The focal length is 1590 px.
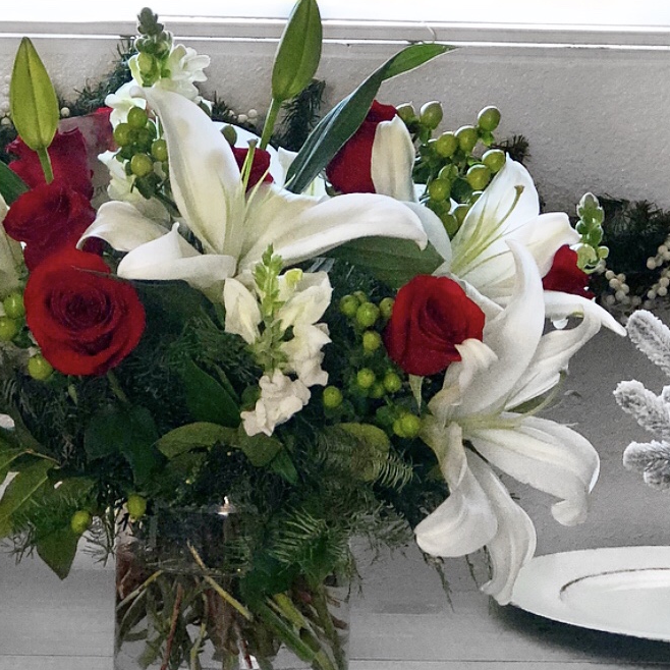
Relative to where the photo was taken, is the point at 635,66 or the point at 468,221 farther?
the point at 635,66

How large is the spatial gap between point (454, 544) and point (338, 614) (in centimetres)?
18

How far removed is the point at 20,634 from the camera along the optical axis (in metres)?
1.23

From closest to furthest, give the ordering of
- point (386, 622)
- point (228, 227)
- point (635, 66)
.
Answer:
point (228, 227) → point (386, 622) → point (635, 66)

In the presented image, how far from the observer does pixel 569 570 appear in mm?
1396

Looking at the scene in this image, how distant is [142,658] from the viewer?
1.03m

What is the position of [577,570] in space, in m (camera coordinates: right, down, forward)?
(0.21, 0.21, 1.40)

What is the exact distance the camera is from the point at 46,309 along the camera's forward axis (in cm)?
85

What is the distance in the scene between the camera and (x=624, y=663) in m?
1.20

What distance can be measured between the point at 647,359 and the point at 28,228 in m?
0.82

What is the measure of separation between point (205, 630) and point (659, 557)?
0.57 m

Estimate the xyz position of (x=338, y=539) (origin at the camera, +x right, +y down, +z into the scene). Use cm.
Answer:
(0, 12, 95)

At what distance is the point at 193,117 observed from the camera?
2.86 ft

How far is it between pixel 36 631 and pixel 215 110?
49 centimetres

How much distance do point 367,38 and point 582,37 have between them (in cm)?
21

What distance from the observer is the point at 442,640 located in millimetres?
1248

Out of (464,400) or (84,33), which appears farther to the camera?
(84,33)

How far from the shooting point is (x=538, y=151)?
1.52m

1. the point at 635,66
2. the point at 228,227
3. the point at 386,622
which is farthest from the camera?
the point at 635,66

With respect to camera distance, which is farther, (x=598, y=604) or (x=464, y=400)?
(x=598, y=604)

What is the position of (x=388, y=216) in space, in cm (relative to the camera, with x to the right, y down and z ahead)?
(3, -6, 87)

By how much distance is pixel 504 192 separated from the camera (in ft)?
3.25

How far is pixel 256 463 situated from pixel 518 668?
14.2 inches
